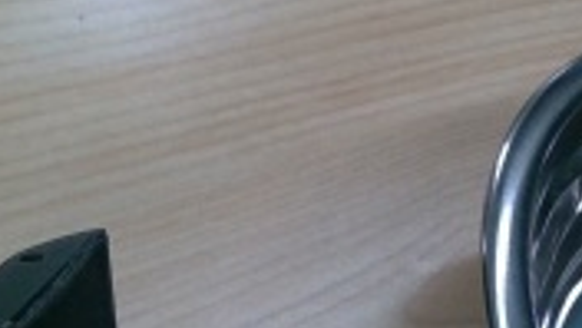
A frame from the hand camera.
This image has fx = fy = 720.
Prompt: How much further from the lens than point <524, 157> is point <44, 127>? A rough figure will do. Say it as you would aloud.
Response: Two inches.

Prompt: Estimate the real-world distance between point <153, 137> and point <44, 127>. A rough figure will do. Say it as you would aloud.
Response: One inch.

Prompt: Depth to point <137, 293>, please. A rough figure will do. Say it as you would aloud.
Response: Six inches.

Prompt: Relative to the camera, is point <4, 289> farther off than point <229, 28>? (yes/no)
Response: No.

Prompt: Find the real distance, not the image one, between point <4, 289> and point <524, 157>. A rough figure will do. Say it as you would aloud.
Response: Three inches.

Prompt: In three-dimensional space, how far apart are point <229, 28> and point <137, 293>? A rough figure will do. Say it as you would aloud.
Response: Three inches.

Prompt: What depth would a depth sensor at the camera report for point <81, 67>? A rough figure will do. Say it as you would aloud.
Response: Seven inches.

Prompt: what is distance of point <153, 137> to the camera
A rough figure will do. Say it as you would aloud.
Response: Six inches.

